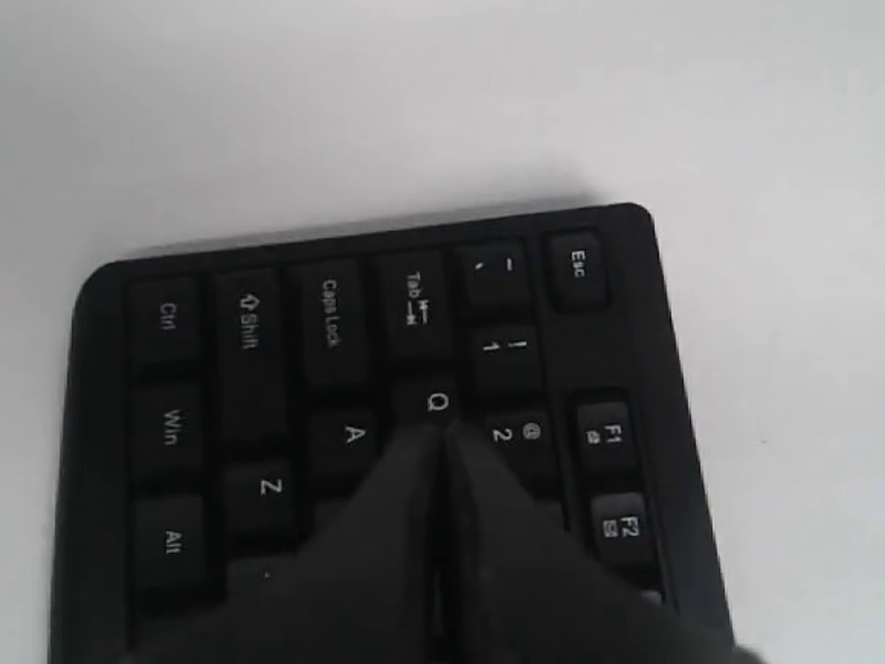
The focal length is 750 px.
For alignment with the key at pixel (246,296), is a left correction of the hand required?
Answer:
yes
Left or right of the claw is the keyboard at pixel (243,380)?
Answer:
left
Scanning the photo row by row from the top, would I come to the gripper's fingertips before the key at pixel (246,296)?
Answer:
no
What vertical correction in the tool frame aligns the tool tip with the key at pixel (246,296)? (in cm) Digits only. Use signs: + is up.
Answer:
+1.4
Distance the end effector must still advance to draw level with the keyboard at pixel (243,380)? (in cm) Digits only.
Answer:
5.2
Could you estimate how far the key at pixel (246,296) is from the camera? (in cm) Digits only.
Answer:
17.4
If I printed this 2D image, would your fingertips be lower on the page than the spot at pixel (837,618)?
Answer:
no
